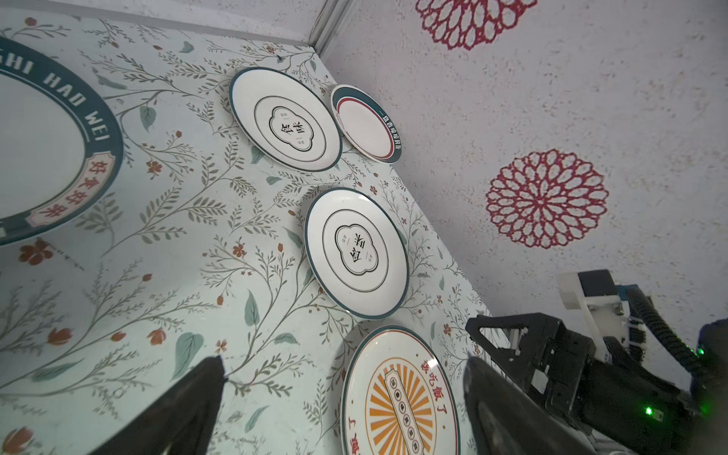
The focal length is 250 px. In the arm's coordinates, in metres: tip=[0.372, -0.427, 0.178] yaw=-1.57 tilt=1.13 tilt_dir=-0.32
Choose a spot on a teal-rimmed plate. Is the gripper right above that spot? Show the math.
Teal-rimmed plate: at (47, 157)
Going straight down, the gripper lands at: (226, 390)
Error right in the image ~ -0.175 m
Error up in the image ~ 0.150 m
Image right, in the arm's axes = (cos(yaw), sin(yaw)) = (cos(-1.57), sin(-1.57)) = (0.001, -1.000)
Image up, in the arm's axes = (-sin(yaw), cos(yaw)) = (1.000, 0.001)
Move = error right * image right + error up * image up = -0.175 * (0.001, -1.000) + 0.150 * (1.000, 0.001) = (0.150, 0.175) m
New position = tip + move = (0.372, -0.427) + (0.150, 0.175) = (0.522, -0.252) m
Length of the move = sqrt(0.150**2 + 0.175**2) = 0.230 m
Lined up (within 0.02 m)? 0.230 >= 0.02, so no
